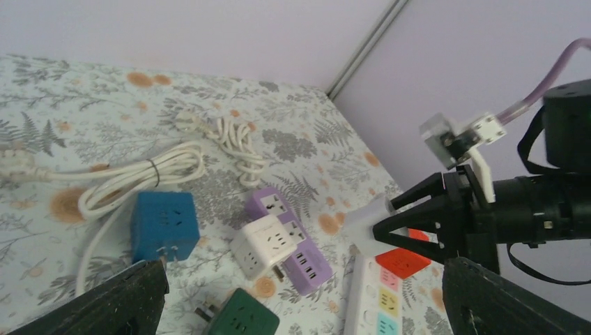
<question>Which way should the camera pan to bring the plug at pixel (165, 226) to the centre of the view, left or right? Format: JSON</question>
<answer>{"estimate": "left"}</answer>
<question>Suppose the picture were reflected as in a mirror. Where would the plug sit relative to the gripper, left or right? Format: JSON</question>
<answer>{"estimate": "right"}</answer>
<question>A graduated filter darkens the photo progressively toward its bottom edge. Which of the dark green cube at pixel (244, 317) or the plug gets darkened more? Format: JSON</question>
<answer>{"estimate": "the dark green cube"}</answer>
